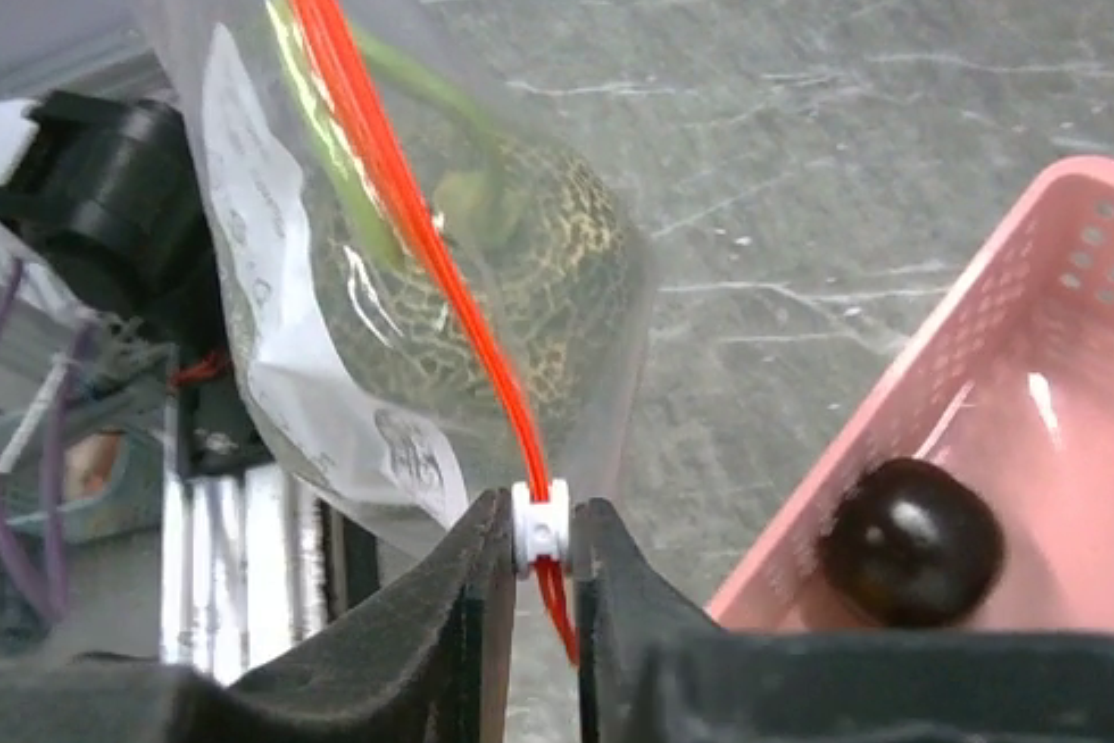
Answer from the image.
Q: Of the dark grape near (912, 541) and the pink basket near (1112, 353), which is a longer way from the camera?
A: The pink basket
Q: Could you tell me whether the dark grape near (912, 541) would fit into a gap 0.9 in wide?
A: No
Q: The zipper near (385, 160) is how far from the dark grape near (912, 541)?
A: 9.2 in
